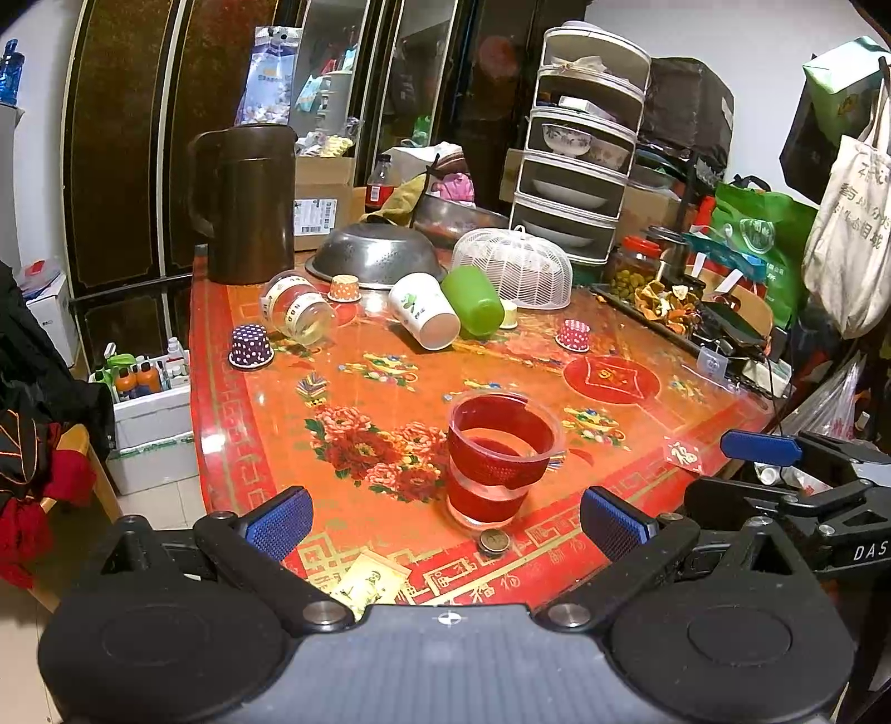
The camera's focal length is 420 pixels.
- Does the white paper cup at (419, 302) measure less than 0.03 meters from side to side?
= No.
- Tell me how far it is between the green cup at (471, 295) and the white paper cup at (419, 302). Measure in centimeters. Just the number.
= 7.8
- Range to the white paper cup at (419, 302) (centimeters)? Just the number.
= 43.6
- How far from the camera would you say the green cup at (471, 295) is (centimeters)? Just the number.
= 48.3
